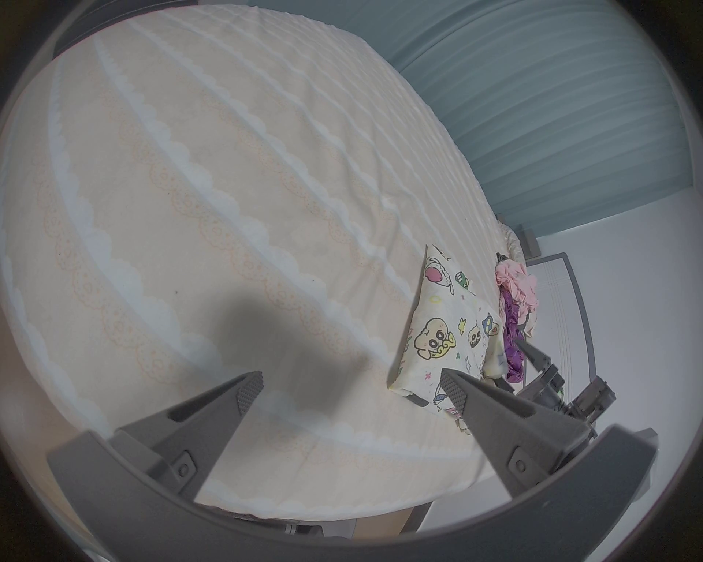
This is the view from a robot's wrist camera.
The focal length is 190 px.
how much farther is pixel (487, 292) compared to pixel (356, 182)
Use centimeters. 26.0 cm.
What is the Euclidean distance between pixel (371, 248) and pixel (356, 182) (centimeters)? 8.1 cm.
Pixel (252, 134) — depth (centimeters)? 12.9 cm.
